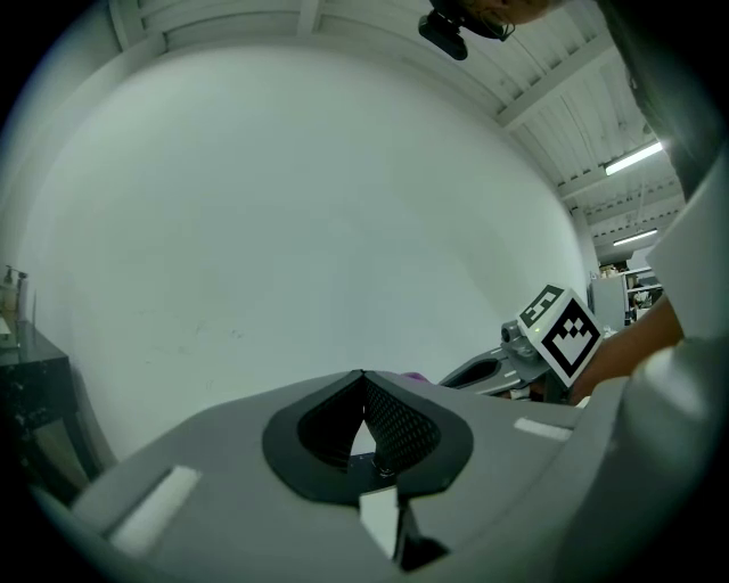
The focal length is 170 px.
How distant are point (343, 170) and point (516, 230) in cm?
71.8

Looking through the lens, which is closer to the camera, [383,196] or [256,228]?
[256,228]

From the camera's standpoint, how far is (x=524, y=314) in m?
0.153

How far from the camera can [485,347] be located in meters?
0.439

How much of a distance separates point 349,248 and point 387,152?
0.322 metres

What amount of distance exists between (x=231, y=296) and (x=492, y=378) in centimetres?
39.4

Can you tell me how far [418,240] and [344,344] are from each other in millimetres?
288

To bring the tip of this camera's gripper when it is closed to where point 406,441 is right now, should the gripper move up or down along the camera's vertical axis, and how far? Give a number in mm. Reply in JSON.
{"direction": "down", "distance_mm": 18}

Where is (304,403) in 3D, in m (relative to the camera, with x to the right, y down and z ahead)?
(-0.027, 0.051, 0.066)

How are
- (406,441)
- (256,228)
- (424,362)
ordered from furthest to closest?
(424,362), (256,228), (406,441)

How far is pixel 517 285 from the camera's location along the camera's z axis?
52.2cm

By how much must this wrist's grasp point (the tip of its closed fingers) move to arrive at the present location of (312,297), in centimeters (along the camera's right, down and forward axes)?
(-10.5, -3.8, 19.7)

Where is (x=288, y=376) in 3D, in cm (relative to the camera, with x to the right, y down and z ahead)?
(-13.9, 15.9, 27.7)

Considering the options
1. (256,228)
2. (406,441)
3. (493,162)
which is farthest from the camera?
(493,162)

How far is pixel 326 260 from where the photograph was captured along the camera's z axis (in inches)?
12.69

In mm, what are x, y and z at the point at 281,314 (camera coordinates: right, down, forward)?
(-149, 46, 287)

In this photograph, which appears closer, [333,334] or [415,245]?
[333,334]

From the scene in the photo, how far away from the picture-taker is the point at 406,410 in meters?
0.066

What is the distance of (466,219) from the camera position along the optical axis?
46.1 centimetres

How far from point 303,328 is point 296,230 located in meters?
0.187

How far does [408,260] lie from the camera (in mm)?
379

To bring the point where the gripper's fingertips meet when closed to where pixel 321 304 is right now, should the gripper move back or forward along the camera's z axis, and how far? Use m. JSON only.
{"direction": "forward", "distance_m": 0.201}

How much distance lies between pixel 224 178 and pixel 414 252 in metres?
0.459

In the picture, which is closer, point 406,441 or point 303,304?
point 406,441

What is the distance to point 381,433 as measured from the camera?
0.083m

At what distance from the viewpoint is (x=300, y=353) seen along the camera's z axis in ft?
0.947

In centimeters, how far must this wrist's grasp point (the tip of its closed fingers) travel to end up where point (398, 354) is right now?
26.0
